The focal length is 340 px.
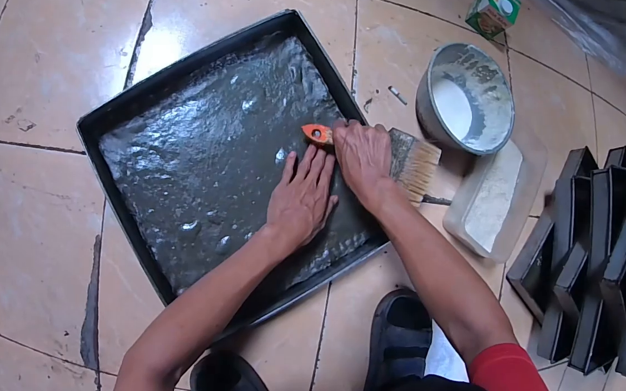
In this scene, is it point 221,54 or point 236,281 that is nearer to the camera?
point 236,281

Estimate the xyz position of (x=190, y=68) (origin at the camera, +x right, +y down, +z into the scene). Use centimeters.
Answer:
(-20.1, -21.2, 51.4)

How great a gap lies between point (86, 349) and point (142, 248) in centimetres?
26.7

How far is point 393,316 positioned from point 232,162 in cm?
38.0

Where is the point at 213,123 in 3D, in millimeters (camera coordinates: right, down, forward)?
(-163, -118, 537)

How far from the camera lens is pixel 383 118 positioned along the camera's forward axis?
600mm

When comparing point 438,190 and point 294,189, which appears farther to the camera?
point 438,190

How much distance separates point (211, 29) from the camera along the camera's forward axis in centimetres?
53.8

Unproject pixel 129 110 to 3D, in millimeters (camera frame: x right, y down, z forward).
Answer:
(-303, -141, 496)

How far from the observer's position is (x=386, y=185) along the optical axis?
0.454m

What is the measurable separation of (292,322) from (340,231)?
0.586 feet

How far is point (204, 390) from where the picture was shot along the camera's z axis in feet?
1.612

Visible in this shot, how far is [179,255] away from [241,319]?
145 millimetres

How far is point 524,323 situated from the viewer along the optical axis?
0.663m

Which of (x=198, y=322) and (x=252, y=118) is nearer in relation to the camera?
(x=198, y=322)

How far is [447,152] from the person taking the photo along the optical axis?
2.063 ft

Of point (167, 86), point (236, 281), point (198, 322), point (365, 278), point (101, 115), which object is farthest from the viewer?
point (365, 278)

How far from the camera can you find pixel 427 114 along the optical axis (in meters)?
0.557

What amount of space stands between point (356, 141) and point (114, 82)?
0.428m

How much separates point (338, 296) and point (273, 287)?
0.119m

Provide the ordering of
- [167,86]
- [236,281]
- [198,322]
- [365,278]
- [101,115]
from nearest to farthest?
1. [198,322]
2. [236,281]
3. [101,115]
4. [167,86]
5. [365,278]

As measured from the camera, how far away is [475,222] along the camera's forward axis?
61.1cm

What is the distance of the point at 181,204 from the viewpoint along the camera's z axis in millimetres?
527
